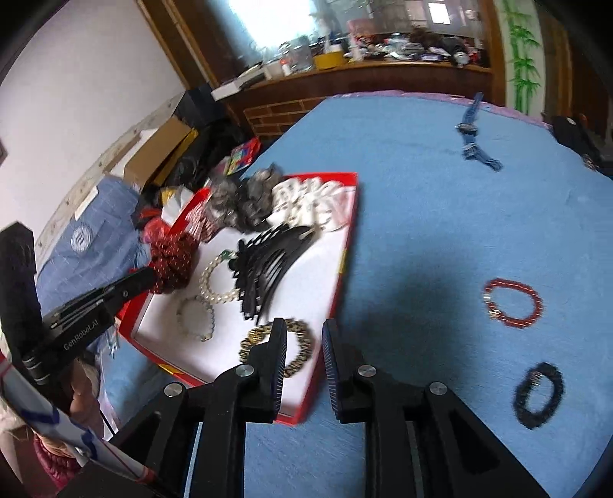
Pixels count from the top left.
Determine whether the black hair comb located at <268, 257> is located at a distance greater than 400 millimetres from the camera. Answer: No.
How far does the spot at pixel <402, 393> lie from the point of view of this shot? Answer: Approx. 69 millimetres.
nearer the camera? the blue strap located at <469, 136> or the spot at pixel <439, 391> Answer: The spot at pixel <439, 391>.
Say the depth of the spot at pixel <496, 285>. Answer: Approx. 161 millimetres.
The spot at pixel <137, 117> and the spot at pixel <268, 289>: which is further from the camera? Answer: The spot at pixel <137, 117>.
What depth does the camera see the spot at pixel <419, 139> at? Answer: Approx. 318 millimetres.
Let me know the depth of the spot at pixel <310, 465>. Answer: Approx. 131 millimetres.
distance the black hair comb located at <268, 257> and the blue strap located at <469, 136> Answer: Approx. 386 millimetres.
